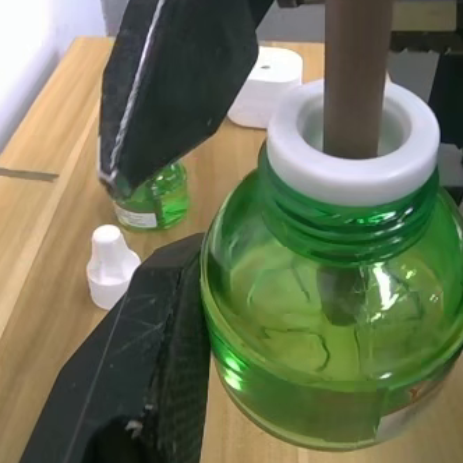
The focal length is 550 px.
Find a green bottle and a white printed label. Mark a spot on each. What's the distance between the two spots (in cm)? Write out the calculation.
Green bottle: at (340, 271), depth: about 7.0 cm
White printed label: at (137, 219), depth: about 31.2 cm
Gap in the image plane: about 9.1 cm
Depth gap = 31.2 - 7.0 = 24.2 cm
Total distance = sqrt(gap in the image plane^2 + depth gap^2) = sqrt(9.1^2 + 24.2^2) = 25.9 cm
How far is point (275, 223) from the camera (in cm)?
7.1
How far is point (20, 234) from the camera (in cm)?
31.0
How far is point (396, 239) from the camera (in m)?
0.068
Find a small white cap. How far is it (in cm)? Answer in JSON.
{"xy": [112, 265], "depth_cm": 26.2}
